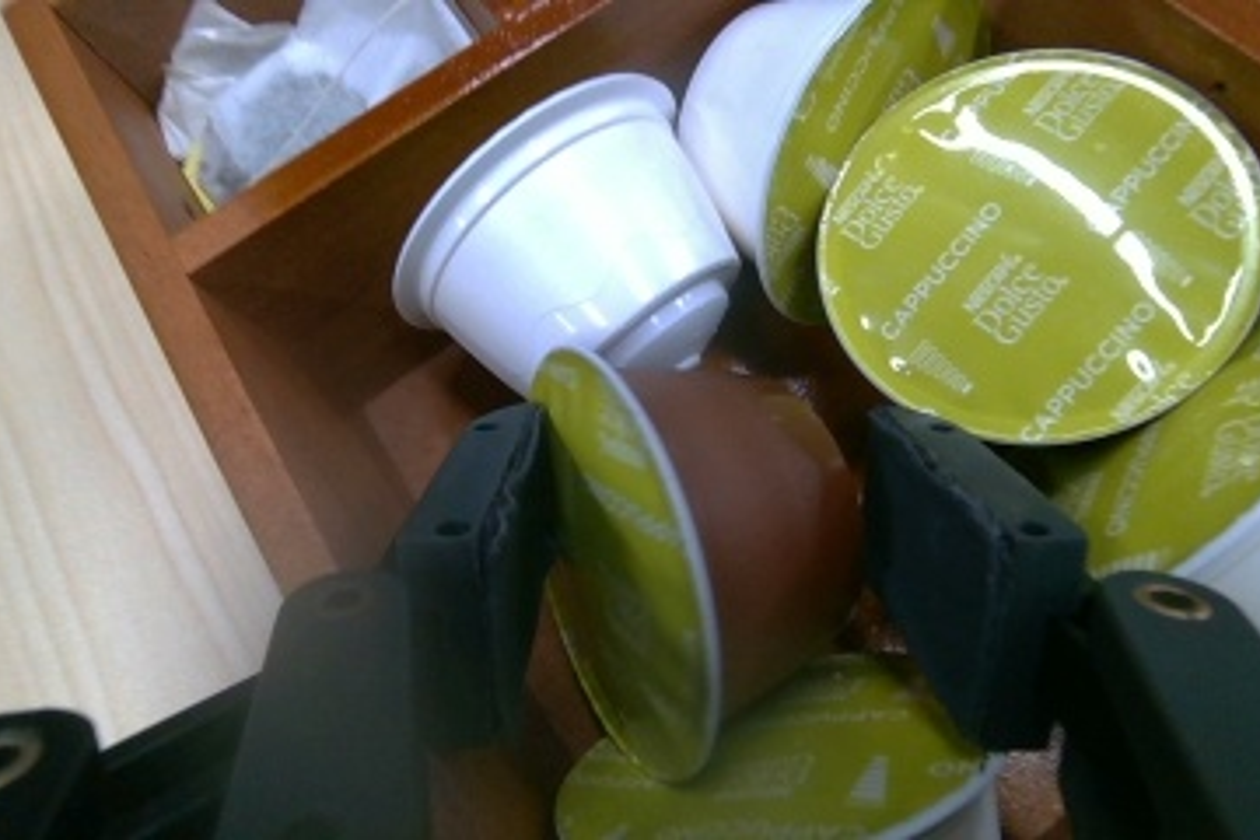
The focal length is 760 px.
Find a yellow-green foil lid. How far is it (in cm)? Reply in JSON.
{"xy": [1044, 257], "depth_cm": 9.6}
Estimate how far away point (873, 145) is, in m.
0.106
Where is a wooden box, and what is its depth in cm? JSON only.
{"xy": [288, 337], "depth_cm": 11.8}
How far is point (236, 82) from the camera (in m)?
0.133
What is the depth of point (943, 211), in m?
0.101
